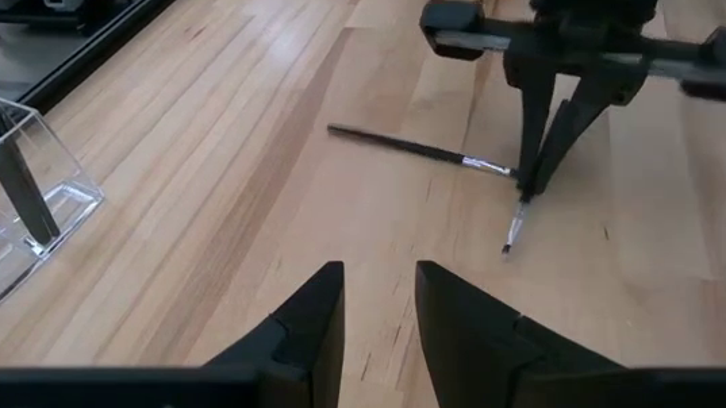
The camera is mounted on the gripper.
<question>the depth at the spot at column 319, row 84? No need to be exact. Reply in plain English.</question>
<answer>377mm.</answer>
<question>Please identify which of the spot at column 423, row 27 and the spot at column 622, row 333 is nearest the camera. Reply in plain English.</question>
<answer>Pretty sure it's the spot at column 622, row 333.</answer>
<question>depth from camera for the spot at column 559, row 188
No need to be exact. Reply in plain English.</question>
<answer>272mm or so.</answer>
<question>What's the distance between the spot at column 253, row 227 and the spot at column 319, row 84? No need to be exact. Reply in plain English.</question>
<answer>About 157mm apart.</answer>
